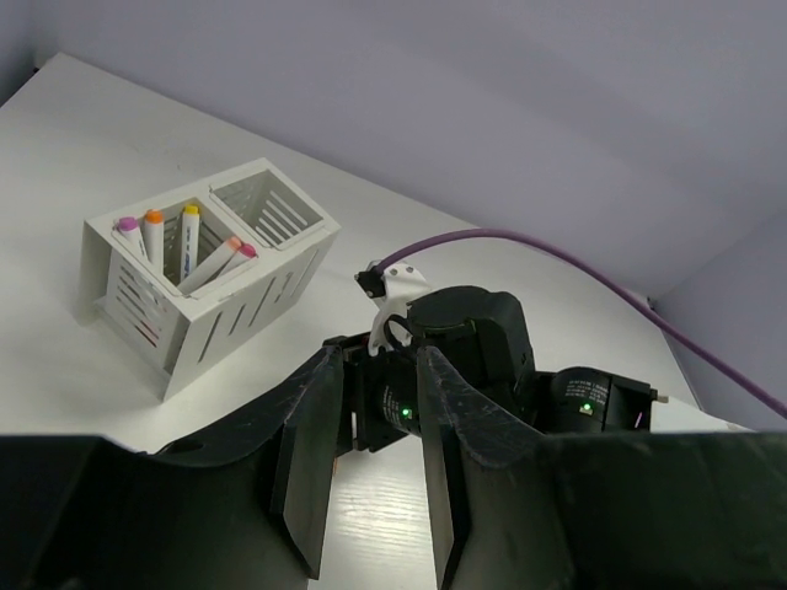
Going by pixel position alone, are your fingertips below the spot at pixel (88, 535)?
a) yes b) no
b

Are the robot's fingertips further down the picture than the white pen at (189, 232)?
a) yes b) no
a

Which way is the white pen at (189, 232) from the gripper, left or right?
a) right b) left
b

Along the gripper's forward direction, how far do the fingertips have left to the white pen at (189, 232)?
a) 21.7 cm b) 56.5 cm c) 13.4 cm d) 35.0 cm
a

